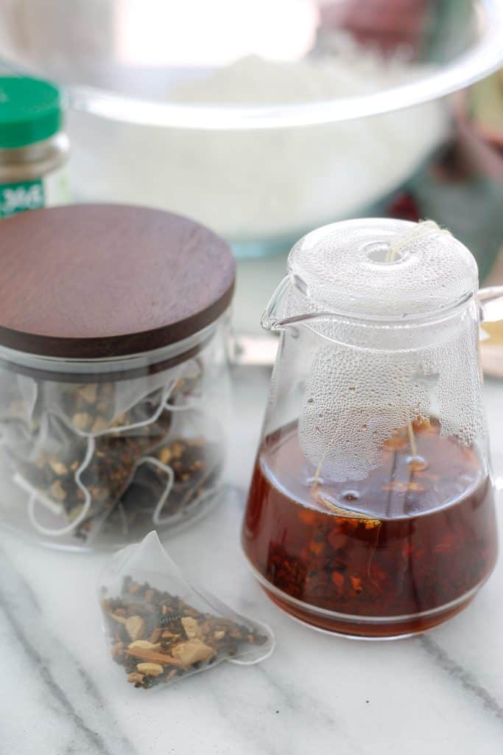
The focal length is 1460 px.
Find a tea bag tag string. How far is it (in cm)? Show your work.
Pixel: (412, 237)
Endpoints: (386, 253), (437, 224)
Size in pixels = sqrt((437 - 386)^2 + (253 - 224)^2) = 59 px
Real size ≈ 2.2 cm
Distance = focal length * real size / size in pixels = 1460 * 2.2 / 59 = 54.4 cm
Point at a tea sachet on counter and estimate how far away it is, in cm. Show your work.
Pixel: (170, 619)
Endpoints: (101, 581), (253, 663)
Size in pixels = sqrt((253 - 101)^2 + (663 - 581)^2) = 173 px
Real size ≈ 6.5 cm
Distance = focal length * real size / size in pixels = 1460 * 6.5 / 173 = 54.9 cm
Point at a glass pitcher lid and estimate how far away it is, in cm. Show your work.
Pixel: (381, 270)
Endpoints: (288, 266), (476, 271)
Size in pixels = sqrt((476 - 288)^2 + (271 - 266)^2) = 188 px
Real size ≈ 6.8 cm
Distance = focal length * real size / size in pixels = 1460 * 6.8 / 188 = 52.8 cm
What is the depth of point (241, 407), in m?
0.70
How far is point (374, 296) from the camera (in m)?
0.51
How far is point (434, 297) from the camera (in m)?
0.52
